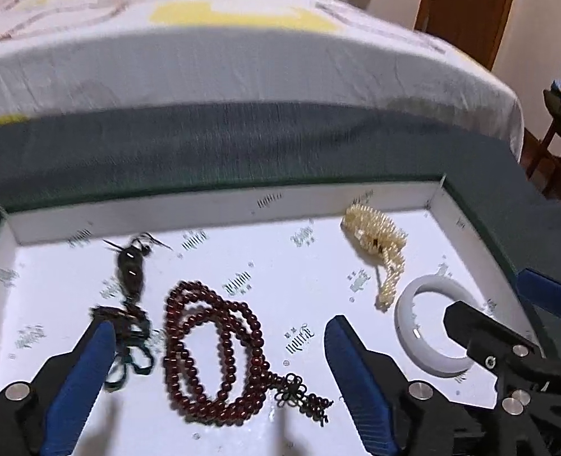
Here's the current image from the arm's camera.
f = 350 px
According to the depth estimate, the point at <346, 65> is 16 inches from the camera.
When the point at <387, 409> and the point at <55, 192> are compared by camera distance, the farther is the point at <55, 192>.
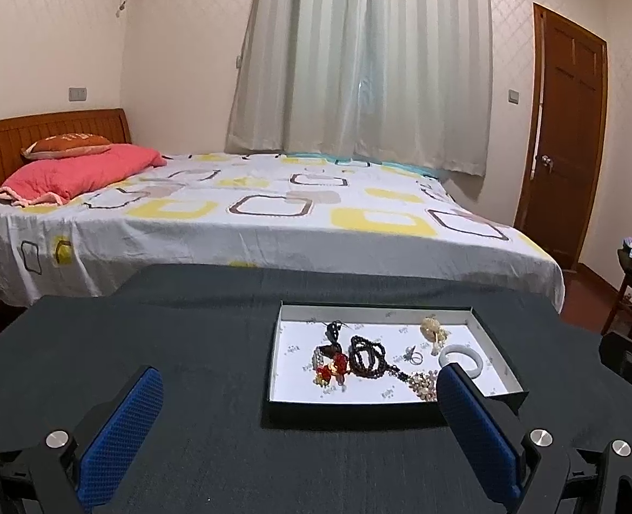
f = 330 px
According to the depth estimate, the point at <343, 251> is 29 inches from the camera.
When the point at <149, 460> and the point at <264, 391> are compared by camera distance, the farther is the point at <264, 391>.
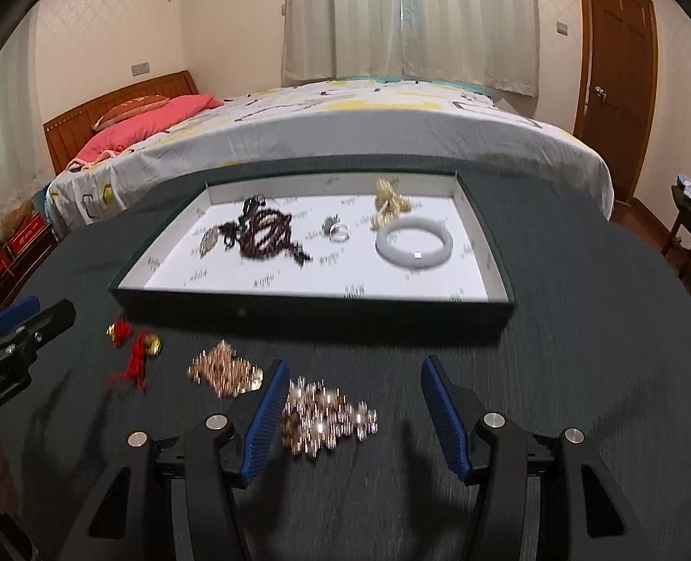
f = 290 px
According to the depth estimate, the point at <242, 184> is 14 inches from the camera.
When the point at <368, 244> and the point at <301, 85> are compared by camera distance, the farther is the point at <301, 85>.
